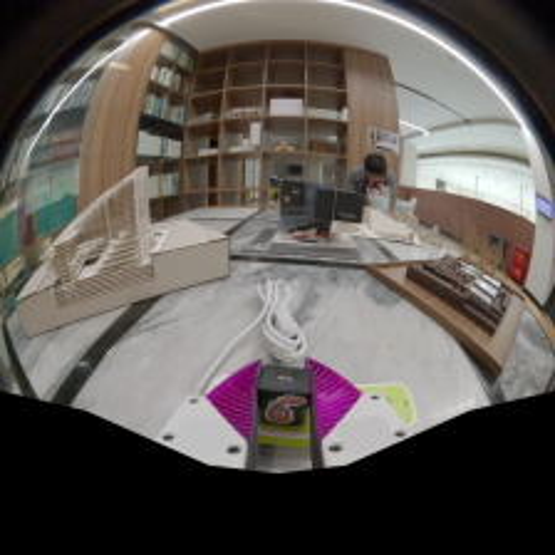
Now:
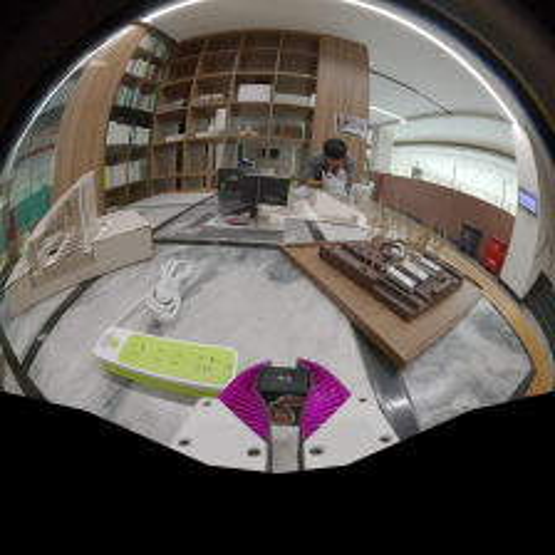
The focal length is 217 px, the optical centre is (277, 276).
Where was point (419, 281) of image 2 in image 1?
[493, 298]
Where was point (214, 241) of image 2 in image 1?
[293, 259]
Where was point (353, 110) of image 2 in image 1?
[384, 124]
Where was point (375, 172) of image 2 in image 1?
[402, 186]
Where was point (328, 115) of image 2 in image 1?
[361, 129]
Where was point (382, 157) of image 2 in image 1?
[408, 170]
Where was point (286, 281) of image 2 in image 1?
[390, 303]
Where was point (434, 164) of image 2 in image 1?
[457, 175]
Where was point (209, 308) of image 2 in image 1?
[332, 338]
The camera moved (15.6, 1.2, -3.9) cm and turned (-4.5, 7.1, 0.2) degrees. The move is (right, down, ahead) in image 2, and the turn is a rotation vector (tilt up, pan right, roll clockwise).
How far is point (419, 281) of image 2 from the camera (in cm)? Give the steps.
In image 1: (493, 298)
Lens distortion: too large to triangulate
Depth ≈ 41.7 cm
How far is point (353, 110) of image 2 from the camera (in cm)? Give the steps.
In image 1: (384, 124)
Lens distortion: too large to triangulate
Depth ≈ 207.4 cm
